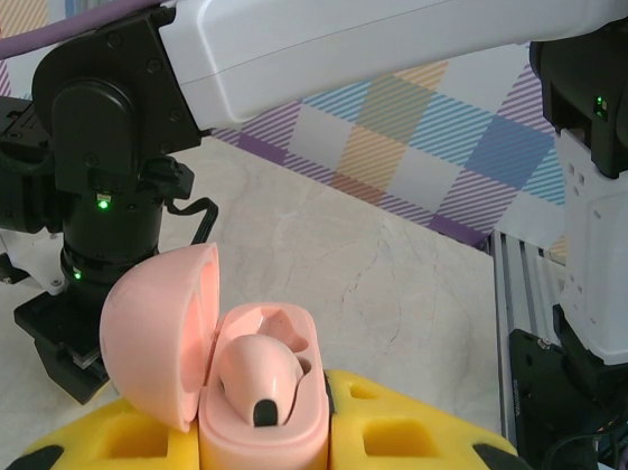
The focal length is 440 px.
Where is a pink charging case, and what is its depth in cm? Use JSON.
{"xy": [261, 460], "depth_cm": 6.1}
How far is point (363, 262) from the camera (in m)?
0.55
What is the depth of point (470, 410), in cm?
42.3
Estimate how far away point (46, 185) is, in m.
0.24
